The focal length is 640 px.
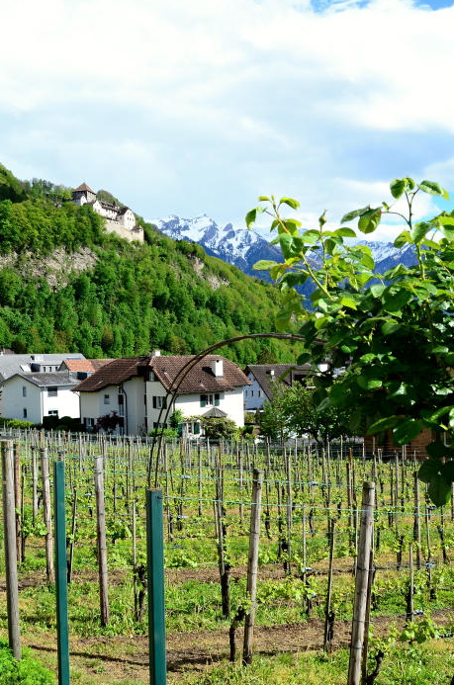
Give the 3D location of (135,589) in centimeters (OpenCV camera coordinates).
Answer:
(-108, 292, 752)

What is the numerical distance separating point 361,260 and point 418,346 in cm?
34

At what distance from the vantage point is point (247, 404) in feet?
203

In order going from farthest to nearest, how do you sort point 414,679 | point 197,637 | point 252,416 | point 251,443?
point 252,416
point 251,443
point 197,637
point 414,679

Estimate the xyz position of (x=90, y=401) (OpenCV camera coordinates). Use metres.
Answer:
(-10.30, 4.49, 48.36)

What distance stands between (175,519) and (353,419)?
11801mm

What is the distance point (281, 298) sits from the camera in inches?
86.0

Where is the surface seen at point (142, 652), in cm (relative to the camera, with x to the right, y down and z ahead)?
(-86, 320, 655)

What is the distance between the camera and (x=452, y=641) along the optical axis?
6959 millimetres

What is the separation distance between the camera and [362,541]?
421 cm

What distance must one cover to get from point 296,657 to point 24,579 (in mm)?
4957

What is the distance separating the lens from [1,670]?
4.82 m

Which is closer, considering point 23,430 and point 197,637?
point 197,637

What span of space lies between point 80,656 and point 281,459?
613 inches

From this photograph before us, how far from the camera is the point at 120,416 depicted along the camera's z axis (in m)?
46.7

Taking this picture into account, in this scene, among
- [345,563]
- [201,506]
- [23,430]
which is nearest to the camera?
[345,563]

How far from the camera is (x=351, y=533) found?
33.9ft

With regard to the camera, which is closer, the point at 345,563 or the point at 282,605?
the point at 282,605

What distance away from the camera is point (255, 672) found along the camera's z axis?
19.4 feet

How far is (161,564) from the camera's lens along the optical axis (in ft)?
9.40

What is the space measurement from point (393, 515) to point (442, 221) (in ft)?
37.1

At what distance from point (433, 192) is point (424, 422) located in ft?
2.17

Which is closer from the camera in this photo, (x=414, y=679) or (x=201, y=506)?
(x=414, y=679)
